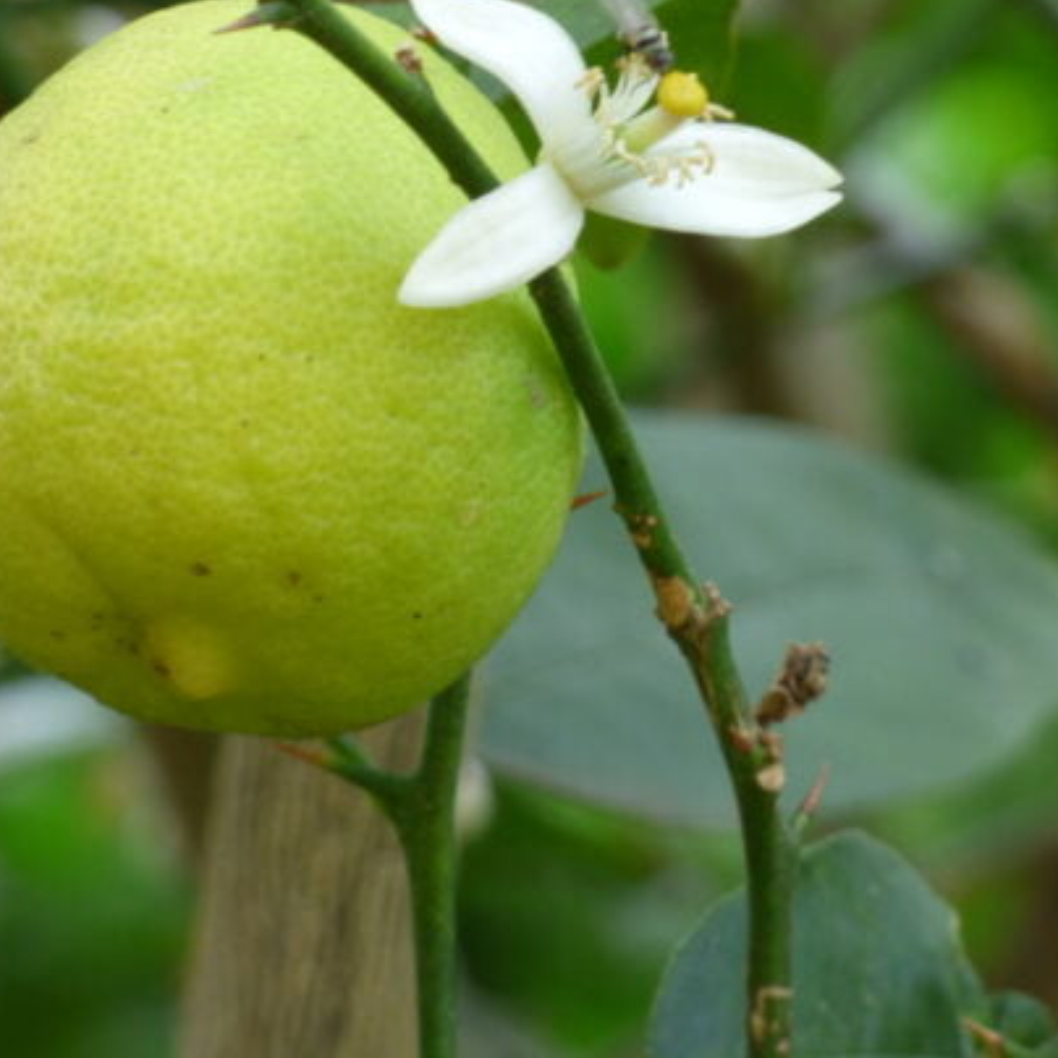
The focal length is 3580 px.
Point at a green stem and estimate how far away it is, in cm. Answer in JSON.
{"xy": [601, 404], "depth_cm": 25.8}
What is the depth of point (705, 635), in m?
0.266
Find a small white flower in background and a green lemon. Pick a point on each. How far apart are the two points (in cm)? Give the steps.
Small white flower in background: at (598, 155), depth ~ 26.4 cm
Green lemon: at (226, 388), depth ~ 25.2 cm
Difference across the image ~ 3.2 cm
Depth difference = 26.4 - 25.2 = 1.2 cm
Total distance = sqrt(difference across the image**2 + depth difference**2) = sqrt(3.2**2 + 1.2**2) = 3.4 cm
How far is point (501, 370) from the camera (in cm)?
26.1
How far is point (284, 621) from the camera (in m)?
0.258
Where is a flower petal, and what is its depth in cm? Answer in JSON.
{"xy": [731, 184], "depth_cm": 27.0}
